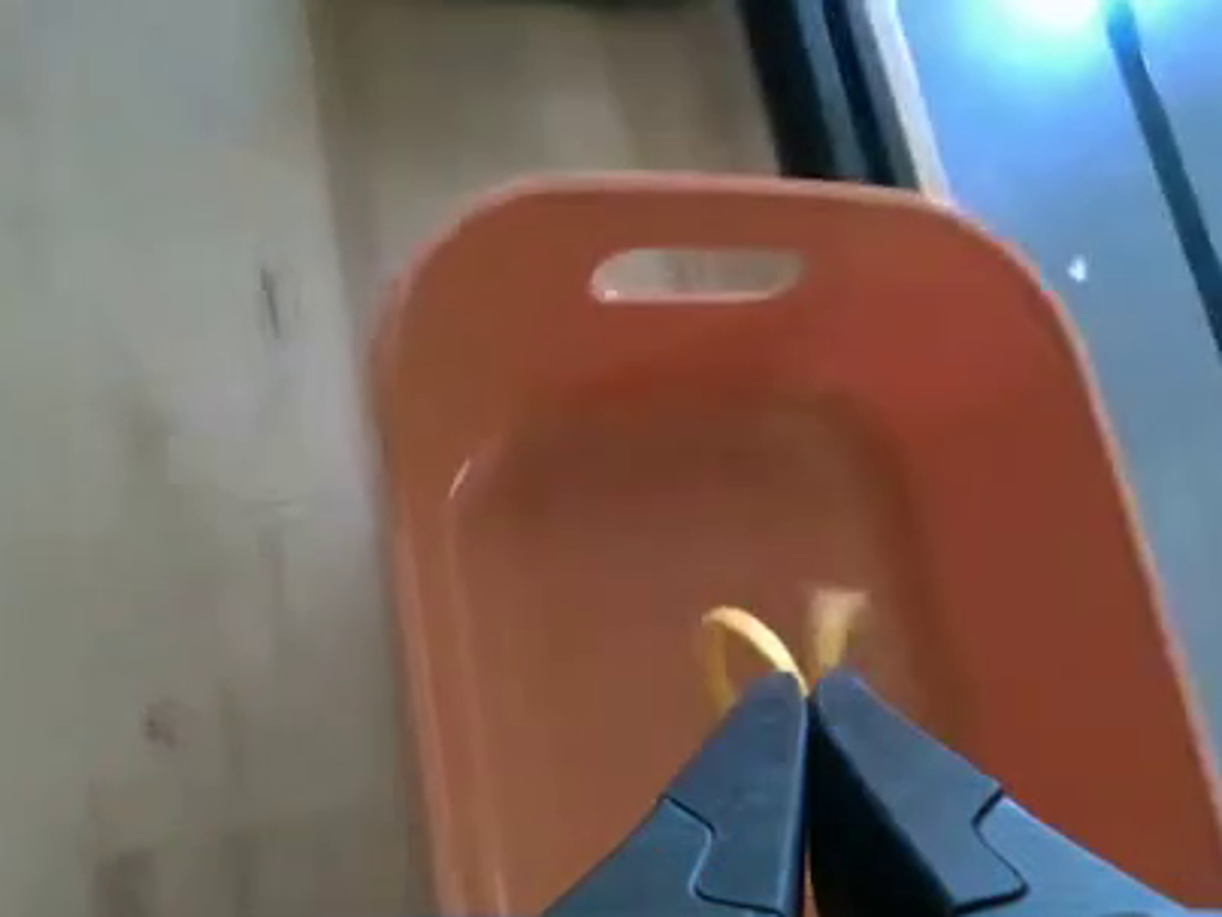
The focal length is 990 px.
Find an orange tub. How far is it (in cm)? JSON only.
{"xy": [673, 455], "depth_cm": 17.8}
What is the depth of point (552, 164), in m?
0.195
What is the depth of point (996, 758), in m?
0.172
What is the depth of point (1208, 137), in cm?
173.4
